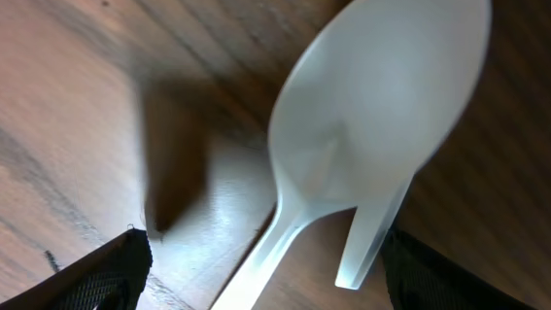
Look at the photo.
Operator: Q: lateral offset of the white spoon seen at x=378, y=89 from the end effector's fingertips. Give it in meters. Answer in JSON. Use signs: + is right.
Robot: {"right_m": 0.029}
